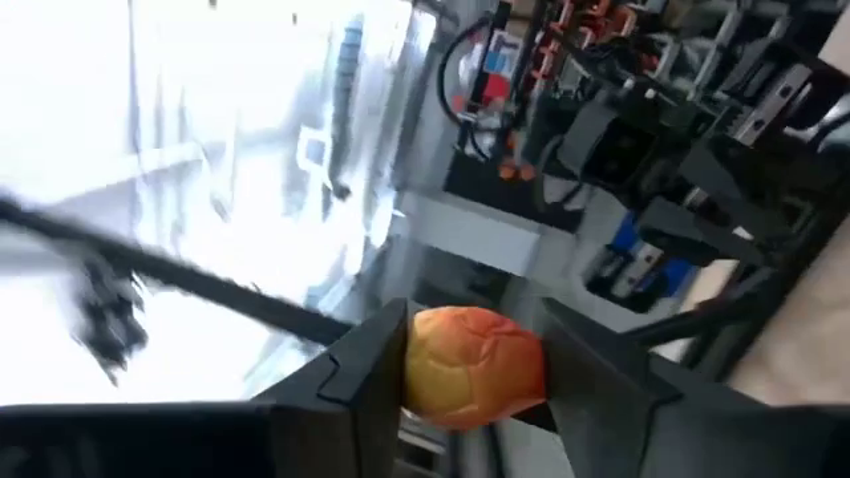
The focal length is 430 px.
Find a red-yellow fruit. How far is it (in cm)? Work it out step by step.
Pixel: (473, 365)
Endpoints: (474, 427), (477, 306)
Apparent span = √((477 − 474)² + (427 − 306)²) = 121 px
Actual span ≈ 2.6 cm
Distance = focal length × actual span / apparent span = 430 × 2.6 / 121 = 9.2 cm
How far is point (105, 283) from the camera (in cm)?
278.8
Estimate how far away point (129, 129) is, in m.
2.688
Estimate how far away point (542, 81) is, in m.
1.967
